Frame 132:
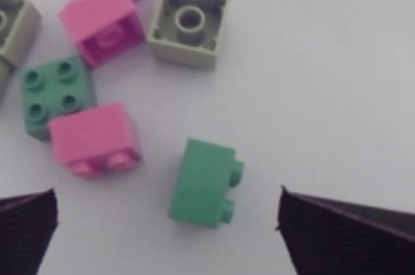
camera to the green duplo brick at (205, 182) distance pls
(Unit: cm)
Maybe 14.3 cm.
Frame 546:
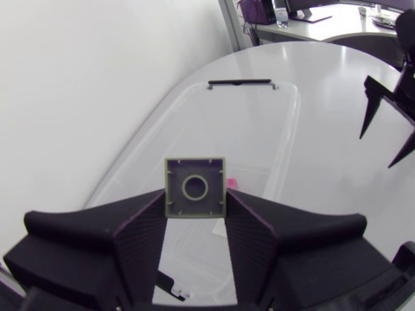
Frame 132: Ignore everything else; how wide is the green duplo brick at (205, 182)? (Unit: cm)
My estimate is 1.9 cm.
